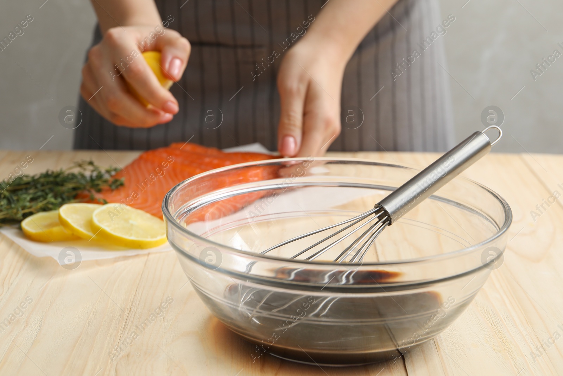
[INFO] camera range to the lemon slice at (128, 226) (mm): 663
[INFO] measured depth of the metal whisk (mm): 482
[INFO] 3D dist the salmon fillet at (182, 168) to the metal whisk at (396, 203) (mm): 390
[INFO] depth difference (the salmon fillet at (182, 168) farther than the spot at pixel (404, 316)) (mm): 390
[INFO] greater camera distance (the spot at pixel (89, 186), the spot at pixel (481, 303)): spot at pixel (89, 186)
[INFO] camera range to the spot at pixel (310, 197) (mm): 613
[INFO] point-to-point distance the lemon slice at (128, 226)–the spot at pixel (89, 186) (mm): 126
